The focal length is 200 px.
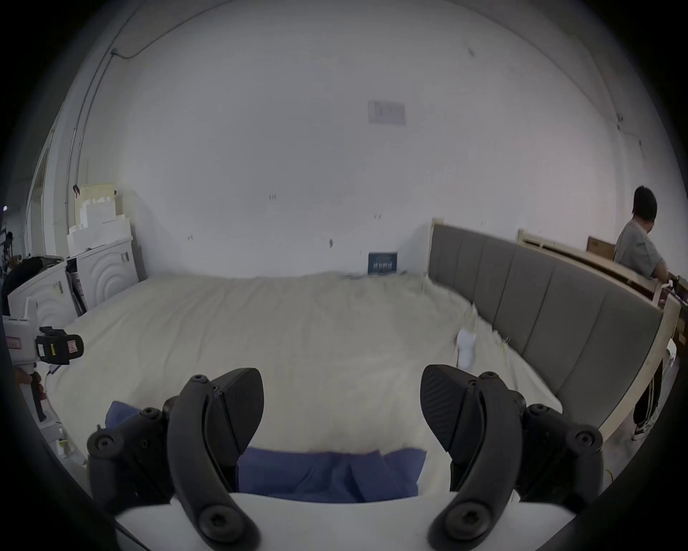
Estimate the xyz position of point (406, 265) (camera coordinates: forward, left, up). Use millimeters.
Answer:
(1245, -390, 66)

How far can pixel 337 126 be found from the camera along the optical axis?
0.966 meters

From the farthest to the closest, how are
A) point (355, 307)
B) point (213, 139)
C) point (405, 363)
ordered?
point (213, 139) > point (355, 307) > point (405, 363)

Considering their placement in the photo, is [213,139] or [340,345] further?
[213,139]

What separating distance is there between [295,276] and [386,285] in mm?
563

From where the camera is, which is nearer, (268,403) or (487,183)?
(268,403)

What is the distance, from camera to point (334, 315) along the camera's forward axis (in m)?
0.724

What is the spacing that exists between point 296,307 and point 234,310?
261 millimetres

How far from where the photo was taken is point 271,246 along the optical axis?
1.180 m

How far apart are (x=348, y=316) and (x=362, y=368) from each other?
255mm

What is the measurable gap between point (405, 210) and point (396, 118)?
22.94 inches

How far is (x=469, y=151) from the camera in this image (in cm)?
100.4

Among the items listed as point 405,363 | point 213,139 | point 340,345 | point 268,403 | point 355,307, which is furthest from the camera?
point 213,139

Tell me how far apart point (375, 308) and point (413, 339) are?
0.219m

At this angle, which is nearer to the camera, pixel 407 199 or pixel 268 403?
pixel 268 403

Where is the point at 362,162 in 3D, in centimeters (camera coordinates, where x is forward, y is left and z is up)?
(104.5, -10.4, 64.8)

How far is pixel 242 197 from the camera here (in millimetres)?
1080

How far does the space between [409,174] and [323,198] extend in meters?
0.530

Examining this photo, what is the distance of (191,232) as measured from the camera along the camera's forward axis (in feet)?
3.696

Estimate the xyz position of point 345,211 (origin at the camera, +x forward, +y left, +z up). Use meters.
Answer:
(1.135, -0.010, 0.371)

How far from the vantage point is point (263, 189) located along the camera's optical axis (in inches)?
42.21

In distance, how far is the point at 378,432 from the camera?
310 mm

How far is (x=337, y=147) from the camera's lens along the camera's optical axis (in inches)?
39.84
